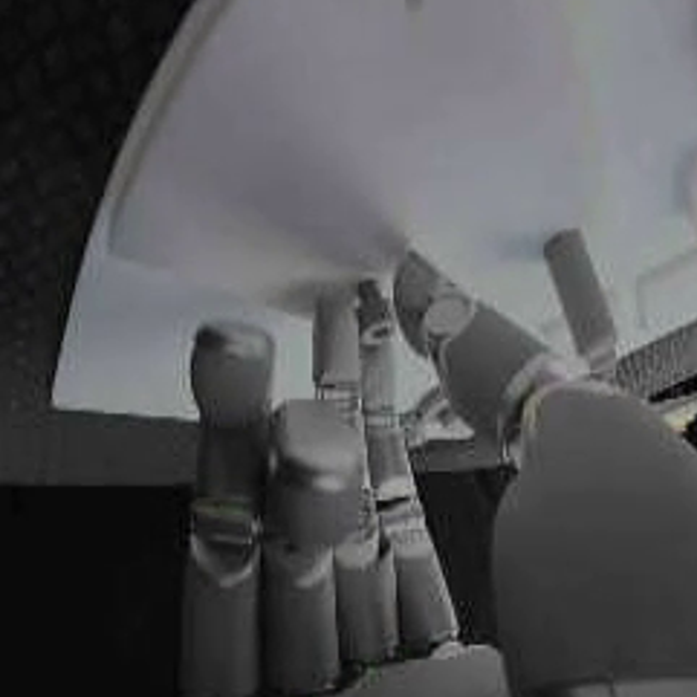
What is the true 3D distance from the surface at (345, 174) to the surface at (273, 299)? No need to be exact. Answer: 46 mm
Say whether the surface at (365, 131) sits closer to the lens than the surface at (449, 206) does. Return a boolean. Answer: true
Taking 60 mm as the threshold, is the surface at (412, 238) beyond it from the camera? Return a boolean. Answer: true
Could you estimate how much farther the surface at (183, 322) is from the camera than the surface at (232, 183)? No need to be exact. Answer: 57 mm
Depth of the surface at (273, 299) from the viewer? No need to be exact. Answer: 131 mm
